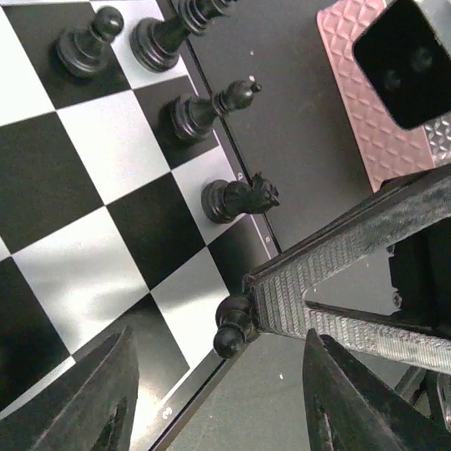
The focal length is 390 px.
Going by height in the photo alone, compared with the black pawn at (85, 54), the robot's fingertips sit lower.
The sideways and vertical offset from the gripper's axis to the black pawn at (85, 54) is 1.6 in left and 2.6 in up.
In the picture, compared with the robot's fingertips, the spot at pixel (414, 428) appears lower.
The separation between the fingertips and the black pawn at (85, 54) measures 3.7 in.
